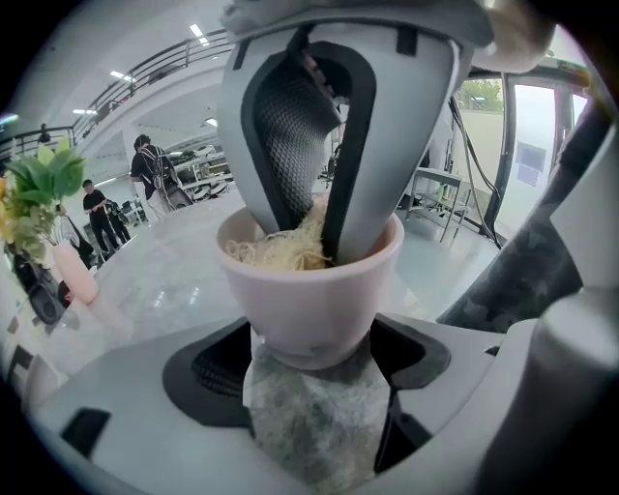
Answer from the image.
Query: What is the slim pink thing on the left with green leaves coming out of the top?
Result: A pink vase
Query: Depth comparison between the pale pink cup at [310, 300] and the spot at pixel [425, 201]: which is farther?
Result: spot at pixel [425, 201]
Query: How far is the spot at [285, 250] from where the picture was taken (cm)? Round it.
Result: 6
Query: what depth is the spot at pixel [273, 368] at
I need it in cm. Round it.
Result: 9
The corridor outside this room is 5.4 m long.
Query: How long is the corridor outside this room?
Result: 5.4 m
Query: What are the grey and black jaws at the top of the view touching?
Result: They are touching a clump of pale, stringy material inside a pale pink cup.
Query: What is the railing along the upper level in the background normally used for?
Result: It is used to keep people from falling over the edge.
